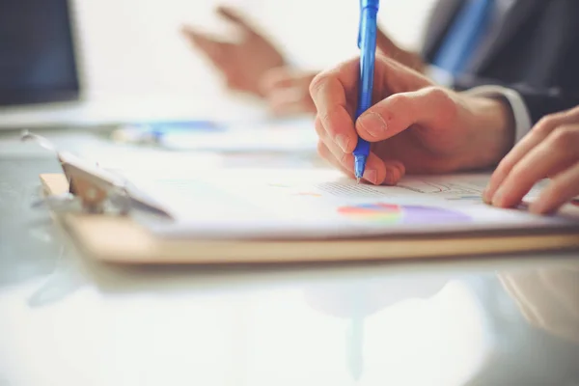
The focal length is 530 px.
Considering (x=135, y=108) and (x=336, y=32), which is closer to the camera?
(x=135, y=108)

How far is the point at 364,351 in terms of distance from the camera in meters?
0.23

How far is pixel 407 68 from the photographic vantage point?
1.69ft

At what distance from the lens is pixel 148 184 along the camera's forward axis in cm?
39

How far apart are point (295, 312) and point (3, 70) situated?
88cm

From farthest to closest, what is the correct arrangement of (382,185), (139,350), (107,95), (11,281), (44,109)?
1. (107,95)
2. (44,109)
3. (382,185)
4. (11,281)
5. (139,350)

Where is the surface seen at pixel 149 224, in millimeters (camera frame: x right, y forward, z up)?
(-75, 282, -17)

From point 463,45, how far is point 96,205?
1.06 meters

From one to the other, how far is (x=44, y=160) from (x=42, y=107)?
0.57 m

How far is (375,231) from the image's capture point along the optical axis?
0.30 metres

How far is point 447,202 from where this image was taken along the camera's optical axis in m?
0.38

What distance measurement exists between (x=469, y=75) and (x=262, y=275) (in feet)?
3.15

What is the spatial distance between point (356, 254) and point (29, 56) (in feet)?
2.94

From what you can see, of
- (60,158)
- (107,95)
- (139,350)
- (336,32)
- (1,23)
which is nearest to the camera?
(139,350)

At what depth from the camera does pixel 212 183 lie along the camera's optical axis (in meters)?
0.40

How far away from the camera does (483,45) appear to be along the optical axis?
107 cm

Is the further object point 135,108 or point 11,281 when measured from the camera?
point 135,108

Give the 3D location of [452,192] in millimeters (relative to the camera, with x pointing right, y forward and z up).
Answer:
(131, 424, 0)

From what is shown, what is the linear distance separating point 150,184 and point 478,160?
0.35 meters

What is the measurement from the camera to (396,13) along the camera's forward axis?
5.64 feet

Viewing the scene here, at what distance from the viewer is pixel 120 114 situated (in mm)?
1044

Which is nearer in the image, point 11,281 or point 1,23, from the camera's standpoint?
point 11,281

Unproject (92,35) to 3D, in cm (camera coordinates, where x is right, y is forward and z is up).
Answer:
(-62, 167, 50)
